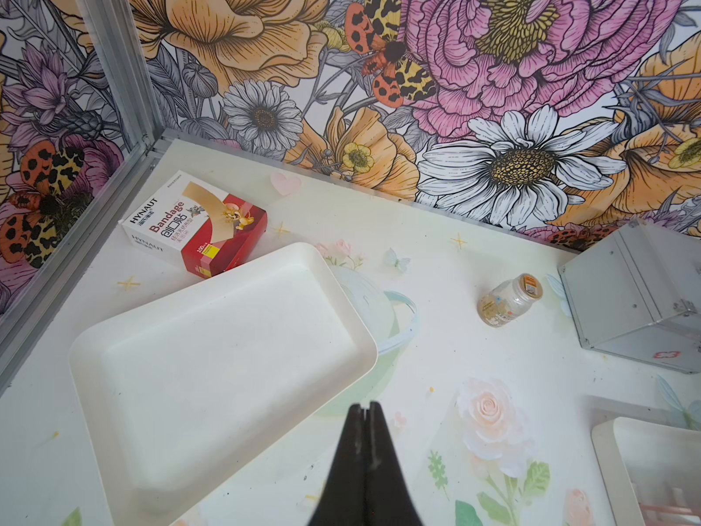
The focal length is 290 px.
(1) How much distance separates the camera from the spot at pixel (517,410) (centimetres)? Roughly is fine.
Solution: 42
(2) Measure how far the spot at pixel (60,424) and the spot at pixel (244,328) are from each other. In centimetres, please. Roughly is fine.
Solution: 18
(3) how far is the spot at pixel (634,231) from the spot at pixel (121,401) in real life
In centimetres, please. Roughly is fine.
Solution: 73
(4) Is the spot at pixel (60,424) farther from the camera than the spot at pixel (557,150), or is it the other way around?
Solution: spot at pixel (557,150)
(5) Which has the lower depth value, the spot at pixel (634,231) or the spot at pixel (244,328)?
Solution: spot at pixel (244,328)
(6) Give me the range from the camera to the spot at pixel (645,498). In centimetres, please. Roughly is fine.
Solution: 39
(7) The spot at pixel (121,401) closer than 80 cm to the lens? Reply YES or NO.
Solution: YES
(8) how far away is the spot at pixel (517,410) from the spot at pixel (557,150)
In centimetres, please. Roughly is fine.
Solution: 39
